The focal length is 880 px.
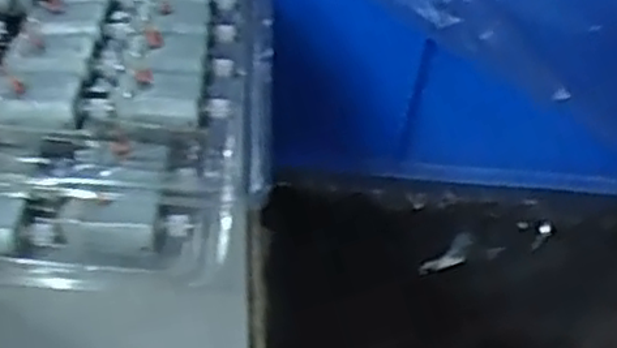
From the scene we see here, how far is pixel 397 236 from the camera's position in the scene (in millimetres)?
449

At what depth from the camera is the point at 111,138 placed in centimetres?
25.3

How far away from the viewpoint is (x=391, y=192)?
0.43 metres

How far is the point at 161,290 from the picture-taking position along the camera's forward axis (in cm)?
23.6

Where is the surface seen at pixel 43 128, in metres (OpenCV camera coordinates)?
(-0.076, -0.013, 0.246)

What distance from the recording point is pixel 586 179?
1.439 ft

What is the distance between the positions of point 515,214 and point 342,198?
0.09 m

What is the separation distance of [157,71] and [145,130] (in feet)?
0.07

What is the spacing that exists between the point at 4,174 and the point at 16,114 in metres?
0.02

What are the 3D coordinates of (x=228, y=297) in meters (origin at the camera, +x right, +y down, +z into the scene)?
(-0.022, 0.034, 0.241)

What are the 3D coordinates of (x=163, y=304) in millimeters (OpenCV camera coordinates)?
(-39, 35, 235)

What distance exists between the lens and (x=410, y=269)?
461 mm

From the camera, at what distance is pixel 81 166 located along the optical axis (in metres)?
0.25

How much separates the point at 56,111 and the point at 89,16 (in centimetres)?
4.8

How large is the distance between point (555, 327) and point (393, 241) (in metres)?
0.11

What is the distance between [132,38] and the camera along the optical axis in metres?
0.28

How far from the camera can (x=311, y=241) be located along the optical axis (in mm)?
441

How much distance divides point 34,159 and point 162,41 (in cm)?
6.0
